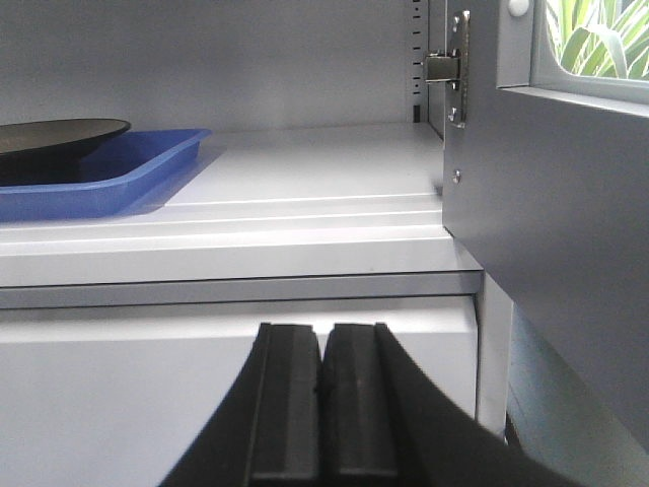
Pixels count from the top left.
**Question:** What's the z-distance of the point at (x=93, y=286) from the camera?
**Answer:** 35.7 centimeters

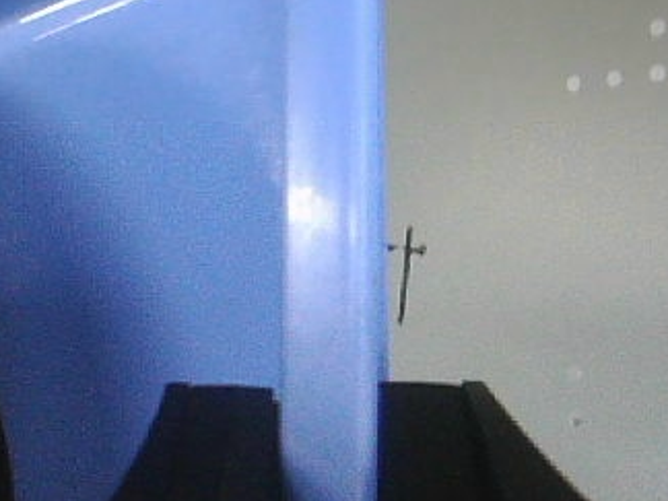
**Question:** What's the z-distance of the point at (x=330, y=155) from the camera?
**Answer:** 11.8 centimeters

